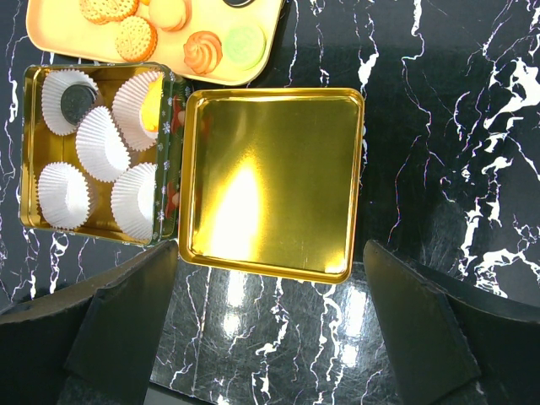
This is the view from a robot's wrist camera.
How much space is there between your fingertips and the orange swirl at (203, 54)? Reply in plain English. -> Straight-line range from the fingertips to the orange swirl at (203, 54): 25.1 centimetres.
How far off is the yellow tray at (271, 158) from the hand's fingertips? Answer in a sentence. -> The yellow tray at (271, 158) sits 18.4 centimetres from the gripper's fingertips.
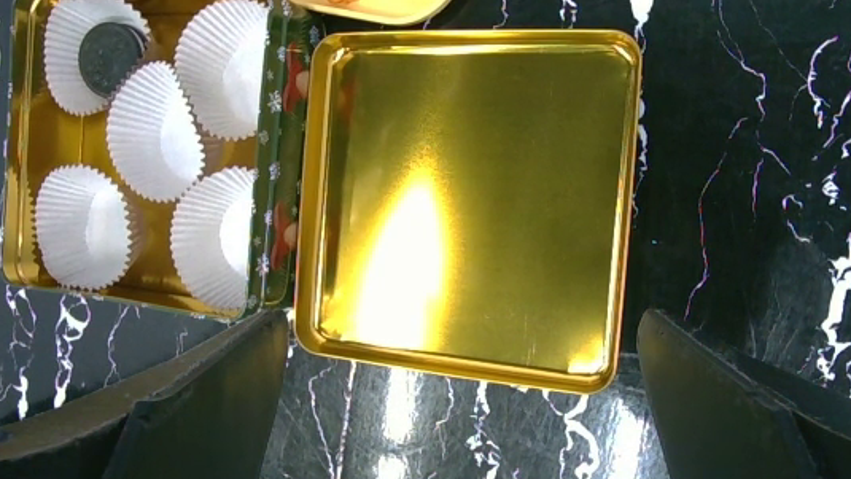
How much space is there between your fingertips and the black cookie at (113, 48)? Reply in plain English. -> Straight-line range from the fingertips to the black cookie at (113, 48): 31.7 centimetres.
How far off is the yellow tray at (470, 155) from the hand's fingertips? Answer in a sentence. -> The yellow tray at (470, 155) sits 18.9 centimetres from the gripper's fingertips.
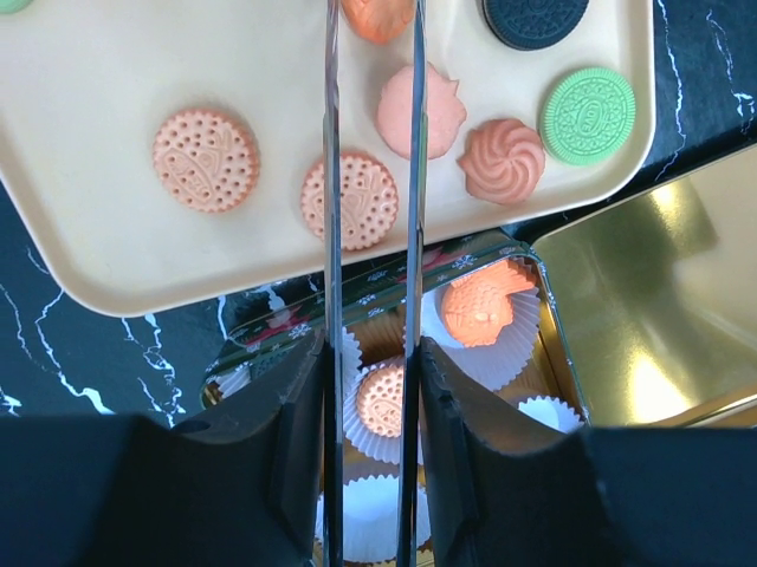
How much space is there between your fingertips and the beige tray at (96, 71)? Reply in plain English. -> Straight-line range from the fingertips to the beige tray at (96, 71): 18.5 centimetres.
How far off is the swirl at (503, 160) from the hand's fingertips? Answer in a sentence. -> The swirl at (503, 160) sits 12.2 centimetres from the gripper's fingertips.
